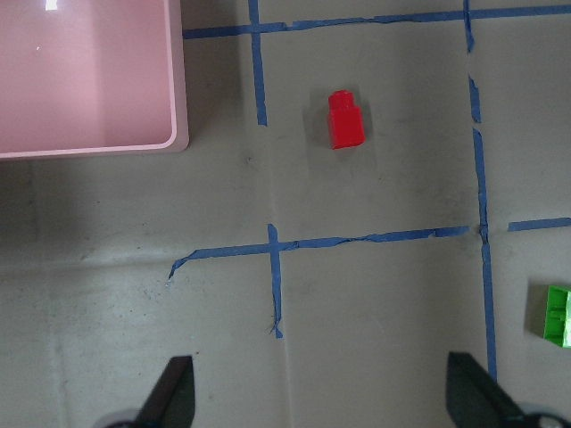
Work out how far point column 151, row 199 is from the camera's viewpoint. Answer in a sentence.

Looking through the camera, point column 151, row 199 is about 452 mm away.

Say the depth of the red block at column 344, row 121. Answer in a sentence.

The image puts the red block at column 344, row 121 at a depth of 426 mm.

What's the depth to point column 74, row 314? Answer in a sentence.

As far as I can tell, point column 74, row 314 is 453 mm from the camera.

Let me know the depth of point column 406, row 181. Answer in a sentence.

From where the picture was taken, point column 406, row 181 is about 463 mm away.

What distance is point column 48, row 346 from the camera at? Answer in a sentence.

The distance between the camera and point column 48, row 346 comes out to 454 mm.

